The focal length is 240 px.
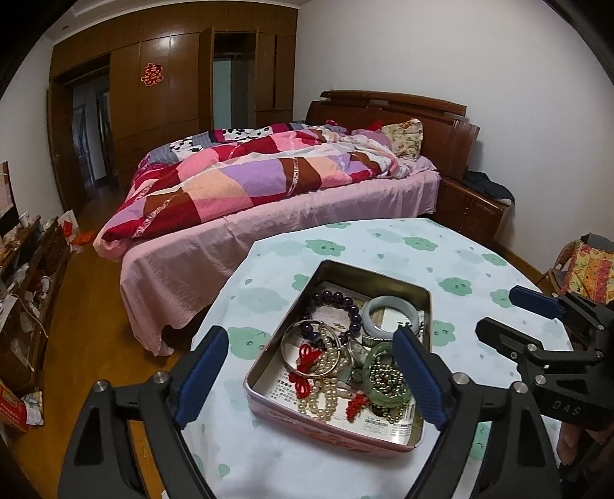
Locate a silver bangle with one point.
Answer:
(292, 342)

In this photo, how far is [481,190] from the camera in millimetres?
1253

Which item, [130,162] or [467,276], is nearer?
[467,276]

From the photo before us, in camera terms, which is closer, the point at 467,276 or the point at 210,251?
the point at 467,276

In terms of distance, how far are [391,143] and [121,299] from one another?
2.105m

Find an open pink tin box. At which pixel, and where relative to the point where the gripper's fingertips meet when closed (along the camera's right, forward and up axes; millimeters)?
(269, 399), offset (-29, 18, -62)

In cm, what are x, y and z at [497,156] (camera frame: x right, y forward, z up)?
(143.1, 123.1, 82.2)

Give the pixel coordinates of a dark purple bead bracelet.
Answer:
[338,298]

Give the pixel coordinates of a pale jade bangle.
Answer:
(392,309)

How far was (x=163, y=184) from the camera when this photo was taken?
867 millimetres

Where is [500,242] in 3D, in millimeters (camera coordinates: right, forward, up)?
(1551, 1449, 180)

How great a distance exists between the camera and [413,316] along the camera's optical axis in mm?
269

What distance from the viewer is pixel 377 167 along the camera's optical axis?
123.8cm

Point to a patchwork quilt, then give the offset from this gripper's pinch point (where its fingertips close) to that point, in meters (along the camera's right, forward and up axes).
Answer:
(250, 180), offset (-0.225, 0.705, 0.350)

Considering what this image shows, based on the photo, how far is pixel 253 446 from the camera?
151 mm

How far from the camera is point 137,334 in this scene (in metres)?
0.697

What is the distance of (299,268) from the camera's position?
0.350 m

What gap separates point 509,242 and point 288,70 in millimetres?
3487

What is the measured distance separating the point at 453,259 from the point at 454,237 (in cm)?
9.0

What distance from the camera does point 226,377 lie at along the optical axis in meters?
0.204

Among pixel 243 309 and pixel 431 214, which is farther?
pixel 431 214

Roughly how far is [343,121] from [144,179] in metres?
1.943

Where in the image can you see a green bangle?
[374, 380]
